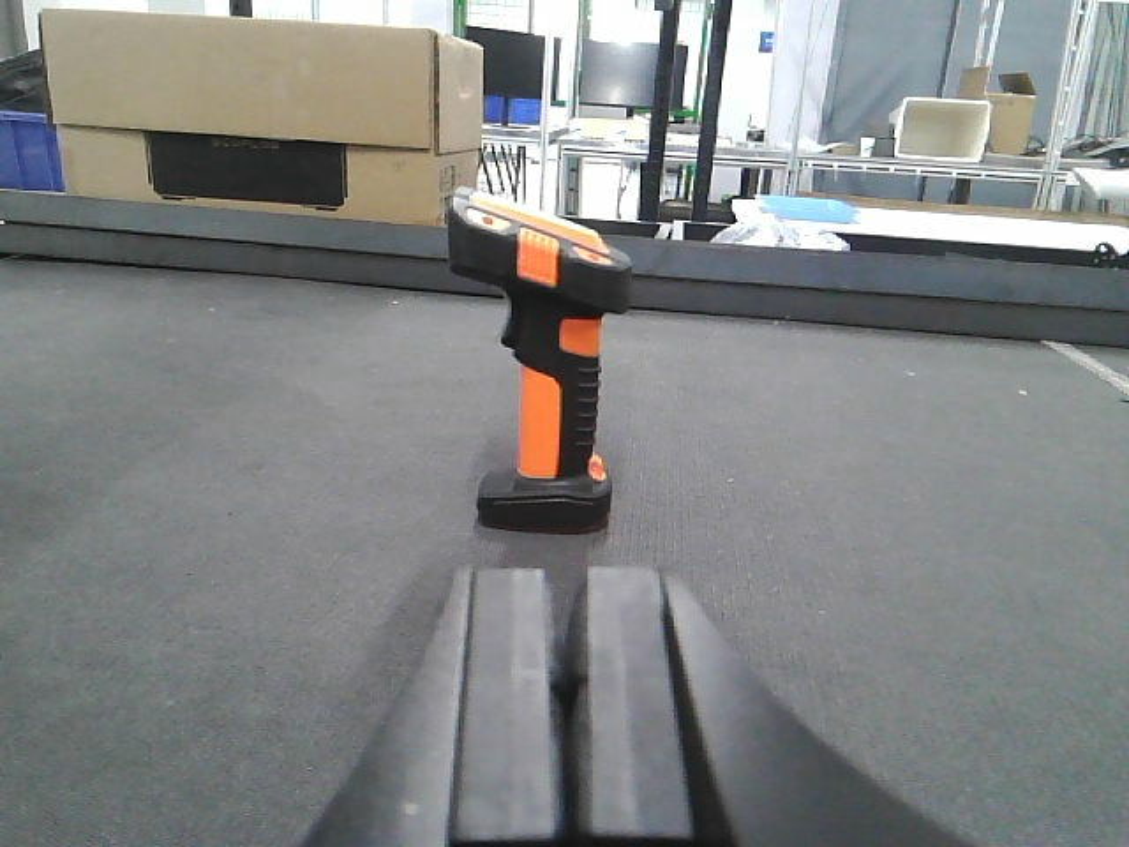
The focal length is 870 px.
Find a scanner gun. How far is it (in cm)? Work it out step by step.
Location: (544, 364)
Edge pixels: (539, 214), (539, 532)
Span in pixels = 532 - 214 = 318 px
Physical span ~ 17.7 cm
Depth = focal length * physical span / span in pixels = 870 * 17.7 / 318 = 48.4 cm
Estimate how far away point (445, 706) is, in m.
0.088
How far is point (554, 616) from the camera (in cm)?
41.8
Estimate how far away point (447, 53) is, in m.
1.040
